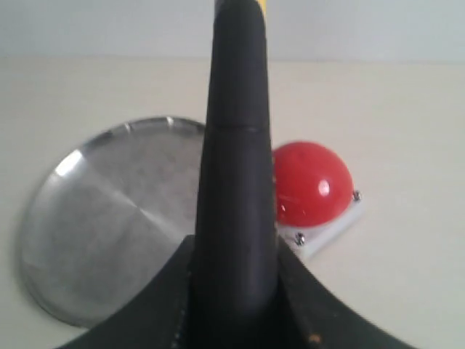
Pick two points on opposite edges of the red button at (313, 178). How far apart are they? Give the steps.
Real size: about 7.5 cm
Endpoints: (312, 142), (316, 224)
Size in pixels = sqrt((316 - 312)^2 + (224 - 142)^2) = 82 px
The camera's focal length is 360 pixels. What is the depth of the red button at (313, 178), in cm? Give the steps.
Depth = focal length * real size / size in pixels = 360 * 7.5 / 82 = 32.9 cm
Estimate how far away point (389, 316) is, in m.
0.295
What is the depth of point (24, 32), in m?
0.646
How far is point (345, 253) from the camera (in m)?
0.334
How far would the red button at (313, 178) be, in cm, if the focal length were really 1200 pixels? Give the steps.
Depth = focal length * real size / size in pixels = 1200 * 7.5 / 82 = 109.8 cm
